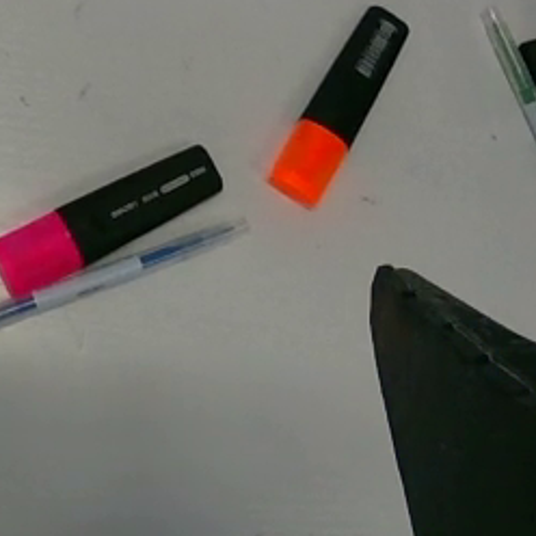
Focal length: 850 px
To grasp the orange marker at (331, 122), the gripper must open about 2.5 cm.
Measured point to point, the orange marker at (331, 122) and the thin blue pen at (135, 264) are 11.1 cm apart.
